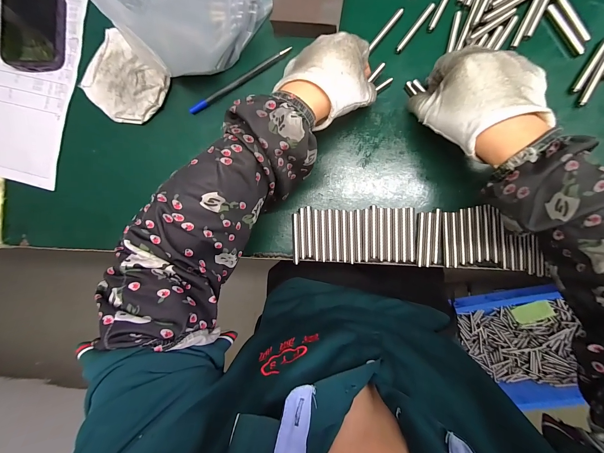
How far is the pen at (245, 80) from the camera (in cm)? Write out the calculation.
Edge pixels: (189, 113), (292, 48)
Real size parallel to the image plane ≈ 14.8 cm
Size in the image = sqrt((292 - 189)^2 + (113 - 48)^2) = 122 px
Focal length ≈ 270 px
Distance from the camera = focal length * real size / size in the image = 270 * 14.8 / 122 = 32.8 cm
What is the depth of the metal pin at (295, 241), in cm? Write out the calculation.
Edge pixels: (295, 212), (296, 264)
Real size parallel to the image plane ≈ 5.9 cm
Size in the image = sqrt((296 - 295)^2 + (264 - 212)^2) = 52 px
Distance from the camera = focal length * real size / size in the image = 270 * 5.9 / 52 = 30.6 cm
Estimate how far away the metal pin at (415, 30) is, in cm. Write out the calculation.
Edge pixels: (434, 3), (395, 52)
Real size parallel to the image plane ≈ 6.8 cm
Size in the image = sqrt((434 - 395)^2 + (52 - 3)^2) = 63 px
Distance from the camera = focal length * real size / size in the image = 270 * 6.8 / 63 = 29.1 cm
